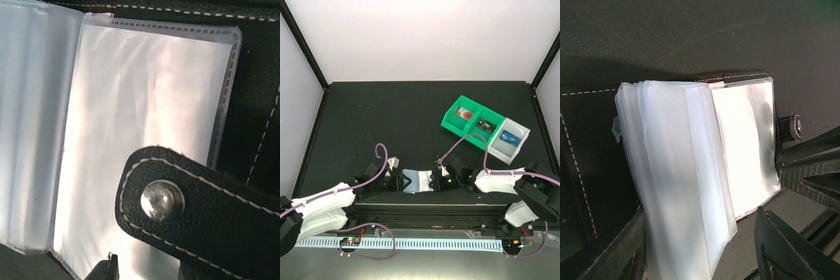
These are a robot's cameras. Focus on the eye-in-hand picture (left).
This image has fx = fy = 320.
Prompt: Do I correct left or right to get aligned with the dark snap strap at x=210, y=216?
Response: right

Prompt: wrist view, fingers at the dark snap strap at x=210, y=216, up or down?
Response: up

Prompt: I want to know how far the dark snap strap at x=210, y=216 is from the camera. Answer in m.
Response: 0.065

